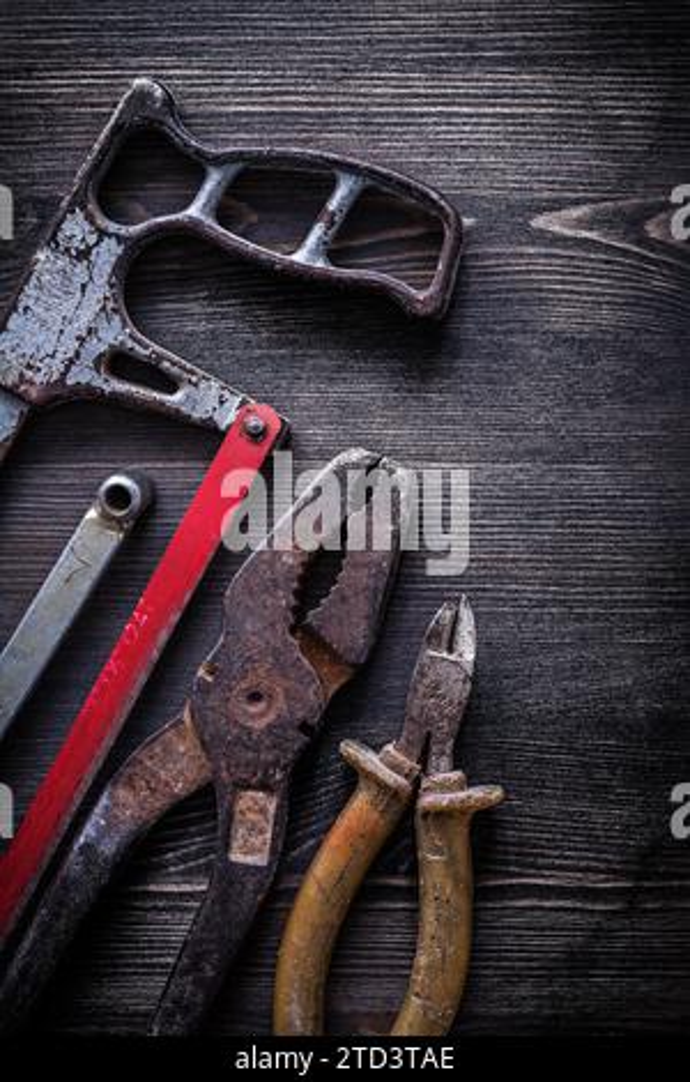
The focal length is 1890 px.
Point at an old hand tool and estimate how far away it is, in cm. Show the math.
Position in the image: (376, 829)
Endpoints: (320, 1032), (468, 604)
Apparent span = sqrt((468 - 320)^2 + (1032 - 604)^2) = 453 px
Physical span ≈ 14.8 cm
Depth = focal length * physical span / apparent span = 1890 * 14.8 / 453 = 61.7 cm
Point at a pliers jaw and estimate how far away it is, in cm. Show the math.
Position in the image: (288, 648)
Endpoints: (219, 781), (385, 459)
Apparent span = sqrt((385 - 219)^2 + (781 - 459)^2) = 362 px
Physical span ≈ 11.9 cm
Depth = focal length * physical span / apparent span = 1890 * 11.9 / 362 = 62.1 cm
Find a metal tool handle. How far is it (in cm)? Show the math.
Position in the image: (279, 157)
Endpoints: (100, 143), (454, 263)
Apparent span = sqrt((454 - 100)^2 + (263 - 143)^2) = 374 px
Physical span ≈ 12.4 cm
Depth = focal length * physical span / apparent span = 1890 * 12.4 / 374 = 62.7 cm
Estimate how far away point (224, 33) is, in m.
0.645
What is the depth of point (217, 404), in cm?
63.3
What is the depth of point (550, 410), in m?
0.642
